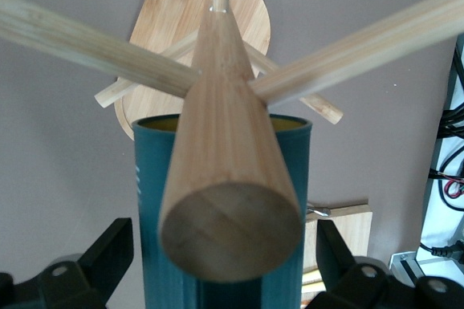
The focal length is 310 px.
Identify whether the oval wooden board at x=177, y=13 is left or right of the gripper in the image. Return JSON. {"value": "left"}
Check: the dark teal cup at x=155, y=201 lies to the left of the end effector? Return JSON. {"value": true}
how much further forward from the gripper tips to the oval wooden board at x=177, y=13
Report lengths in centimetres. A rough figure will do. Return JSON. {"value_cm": 15}
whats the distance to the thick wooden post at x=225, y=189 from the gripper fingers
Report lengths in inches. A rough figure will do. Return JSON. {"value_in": 5}
